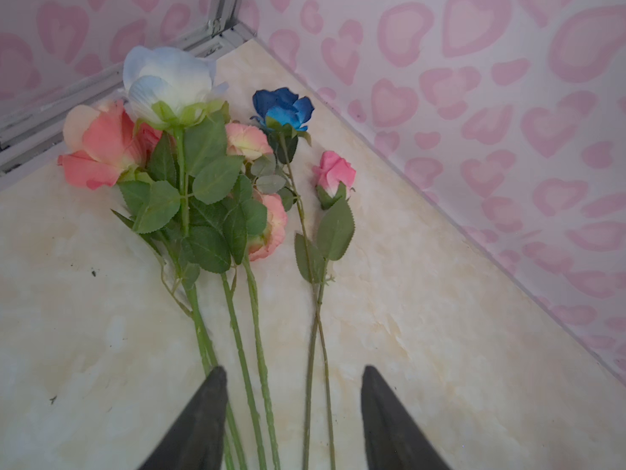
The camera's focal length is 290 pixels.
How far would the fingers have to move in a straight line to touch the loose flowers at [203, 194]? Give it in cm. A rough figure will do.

19

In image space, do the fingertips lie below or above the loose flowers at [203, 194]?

below

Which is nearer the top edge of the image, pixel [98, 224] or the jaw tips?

pixel [98, 224]

